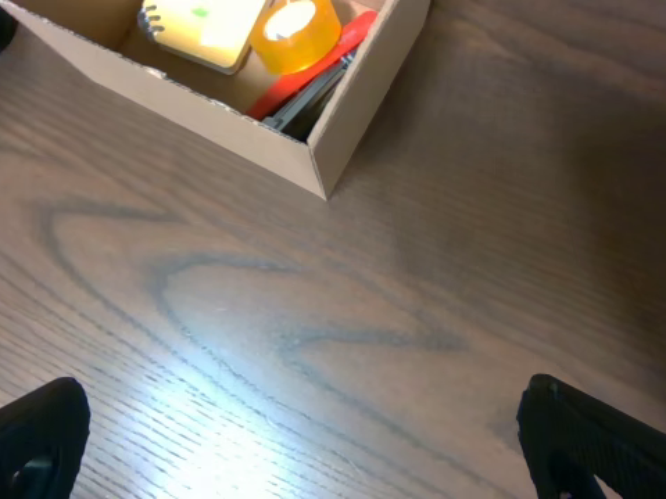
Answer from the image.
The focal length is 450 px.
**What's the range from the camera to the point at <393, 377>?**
276 millimeters

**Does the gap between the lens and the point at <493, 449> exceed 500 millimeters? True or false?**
false

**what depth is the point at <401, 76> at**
297 millimeters

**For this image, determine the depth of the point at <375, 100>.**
268 millimeters

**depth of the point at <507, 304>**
278 millimeters

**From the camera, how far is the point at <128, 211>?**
297 millimeters

